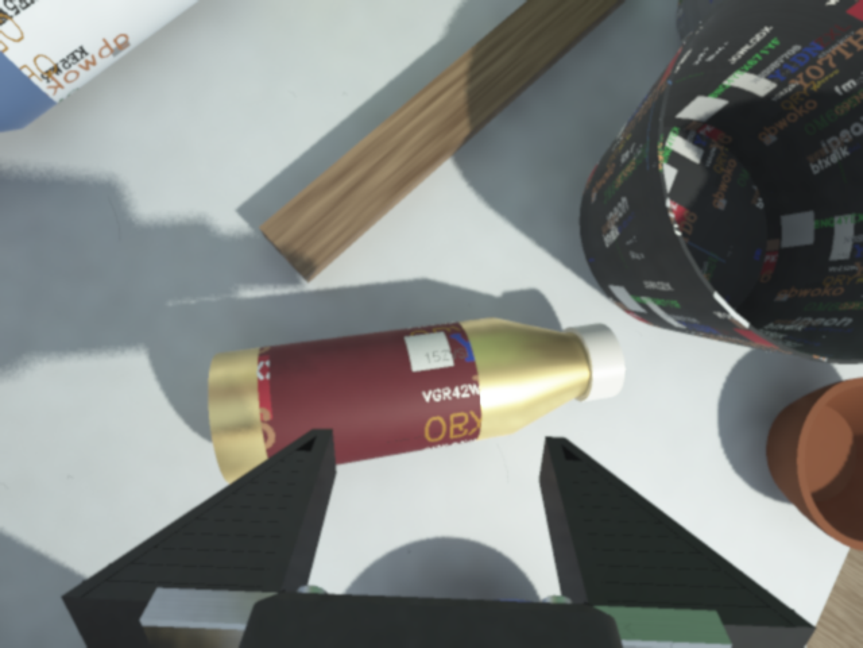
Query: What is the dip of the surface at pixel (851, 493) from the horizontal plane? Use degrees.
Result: 62
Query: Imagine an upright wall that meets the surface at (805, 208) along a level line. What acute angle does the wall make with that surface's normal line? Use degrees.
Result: 79
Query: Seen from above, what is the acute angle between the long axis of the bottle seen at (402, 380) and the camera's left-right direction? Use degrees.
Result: 8
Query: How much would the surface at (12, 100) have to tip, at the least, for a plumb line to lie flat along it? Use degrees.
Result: 9
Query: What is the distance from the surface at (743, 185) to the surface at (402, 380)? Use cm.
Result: 19.8
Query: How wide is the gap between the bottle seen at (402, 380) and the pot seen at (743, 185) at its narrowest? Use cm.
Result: 1.7
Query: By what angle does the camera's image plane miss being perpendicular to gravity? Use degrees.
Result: 11
